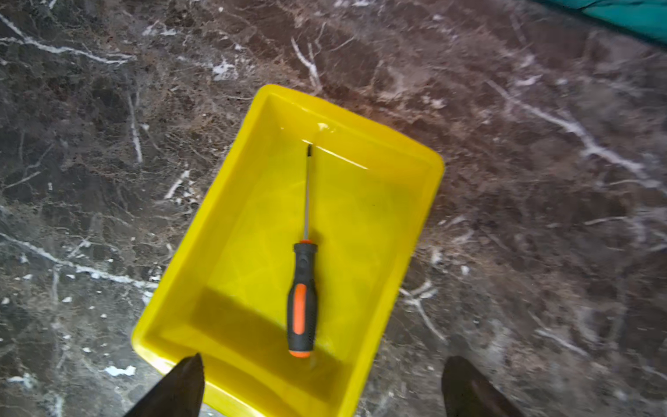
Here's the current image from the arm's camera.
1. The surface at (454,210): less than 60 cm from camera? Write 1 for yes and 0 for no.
1
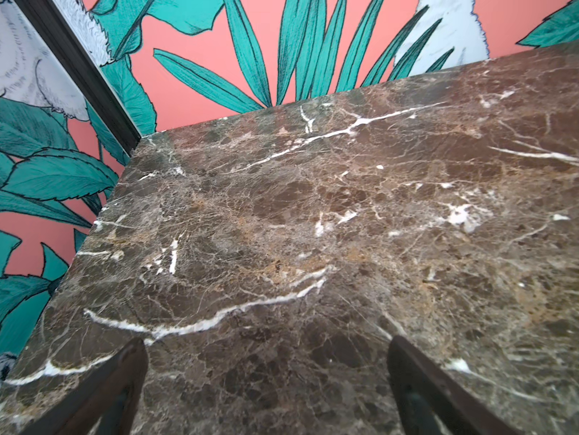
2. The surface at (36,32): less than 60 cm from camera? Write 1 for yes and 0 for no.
1
